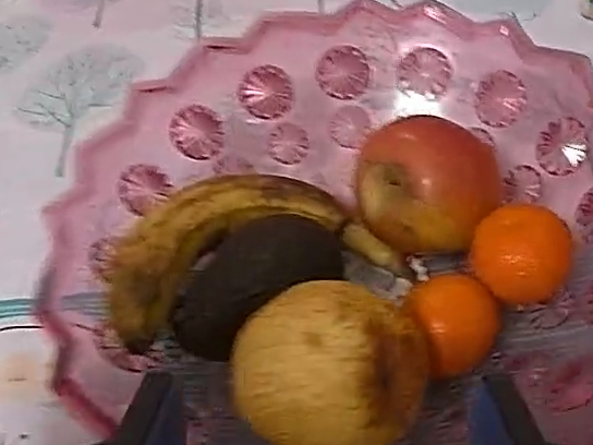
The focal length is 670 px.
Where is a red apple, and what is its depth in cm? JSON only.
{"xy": [425, 183], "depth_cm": 28.6}
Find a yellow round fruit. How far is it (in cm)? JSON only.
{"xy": [330, 385], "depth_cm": 21.0}
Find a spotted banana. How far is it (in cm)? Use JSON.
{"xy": [205, 227], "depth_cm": 29.3}
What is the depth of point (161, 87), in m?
0.332
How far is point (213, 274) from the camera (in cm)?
27.3
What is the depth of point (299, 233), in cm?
28.1
